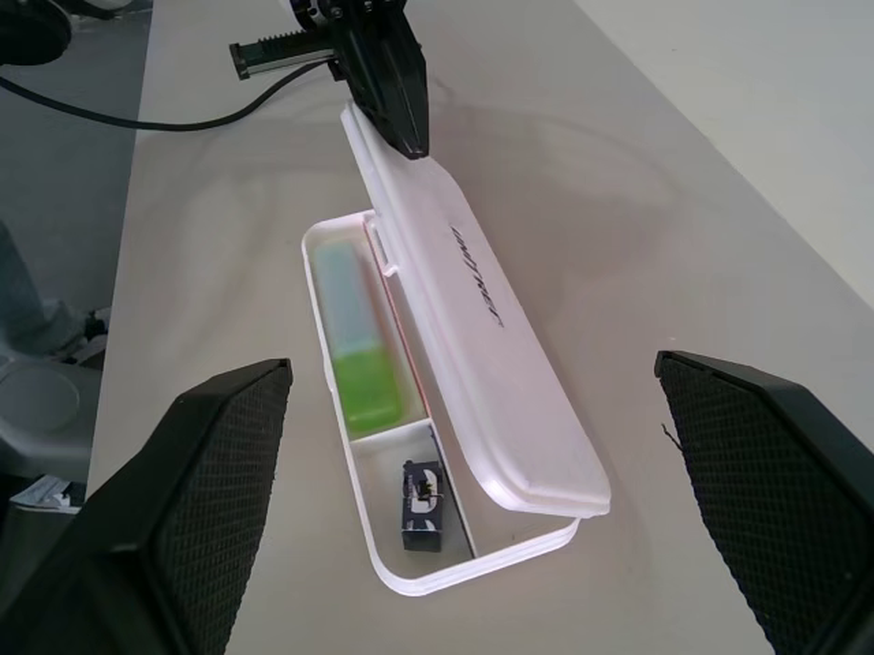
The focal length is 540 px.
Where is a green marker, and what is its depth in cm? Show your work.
Location: (369, 392)
Opposite edges: (328, 343), (380, 330)
Size in the image = √((380 - 328)² + (343 - 330)²) = 54 px
Physical size ≈ 2.5 cm
Distance = focal length × physical size / size in the image = 540 × 2.5 / 54 = 25.0 cm
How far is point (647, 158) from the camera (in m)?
0.36
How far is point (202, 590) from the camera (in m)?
0.06
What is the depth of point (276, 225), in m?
0.33
